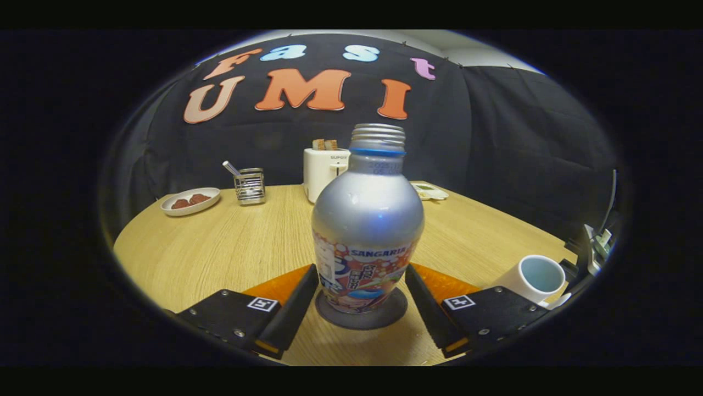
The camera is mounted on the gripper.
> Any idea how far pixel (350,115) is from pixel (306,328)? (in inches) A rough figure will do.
It's about 25 in.
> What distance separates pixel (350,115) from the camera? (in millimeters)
Close to 541 mm.
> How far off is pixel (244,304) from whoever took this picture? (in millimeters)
Around 63 mm.
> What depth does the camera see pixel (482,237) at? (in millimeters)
Looks like 279 mm.
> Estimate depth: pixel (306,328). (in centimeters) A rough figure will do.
12 cm.
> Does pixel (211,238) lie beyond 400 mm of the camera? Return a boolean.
False
